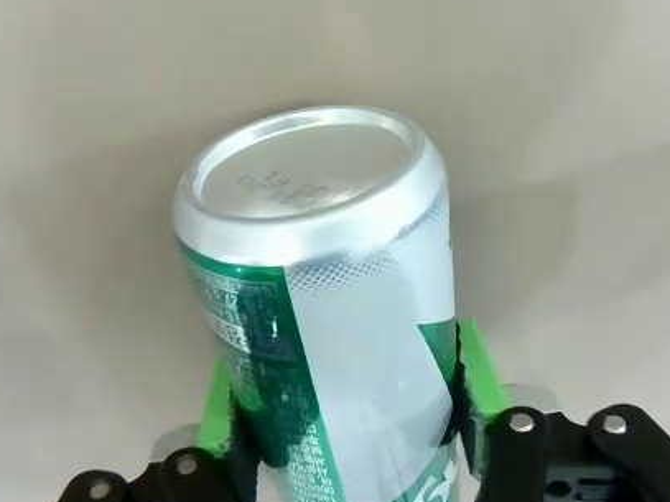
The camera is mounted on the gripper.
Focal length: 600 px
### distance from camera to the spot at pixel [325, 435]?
Roughly 11.4 cm from the viewpoint.

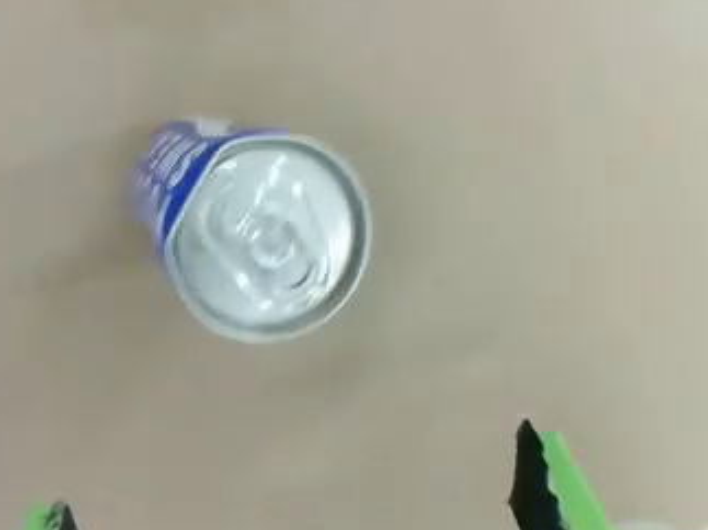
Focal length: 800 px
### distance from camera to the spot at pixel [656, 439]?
Roughly 42.6 cm from the viewpoint.

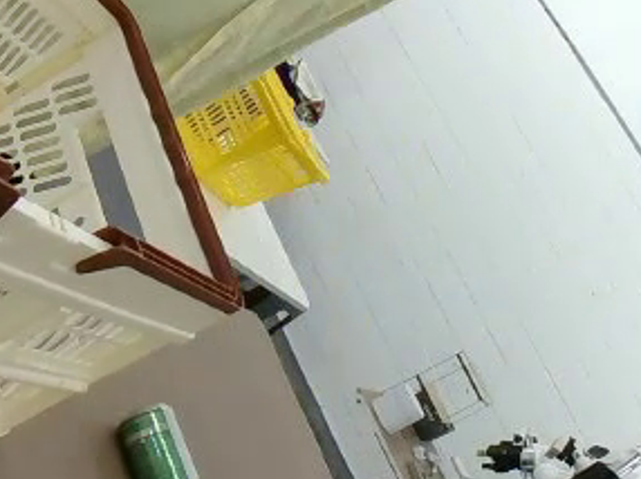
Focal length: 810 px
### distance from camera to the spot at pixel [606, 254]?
Roughly 438.9 cm from the viewpoint.

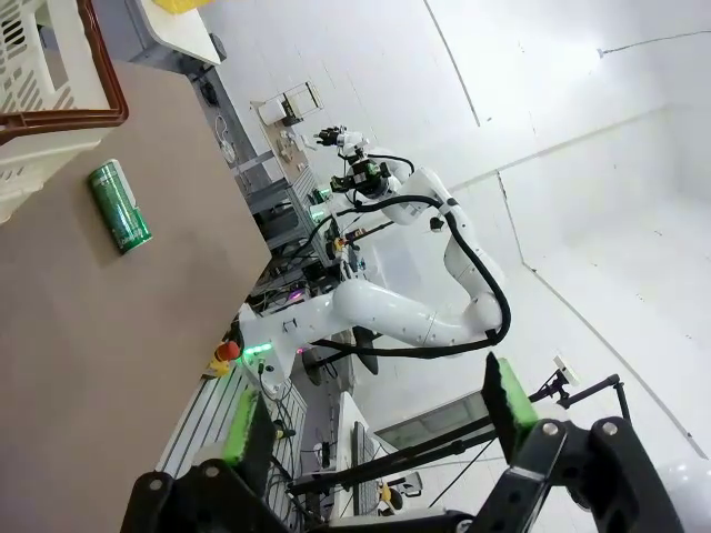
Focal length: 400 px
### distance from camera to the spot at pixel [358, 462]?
Roughly 113.8 cm from the viewpoint.

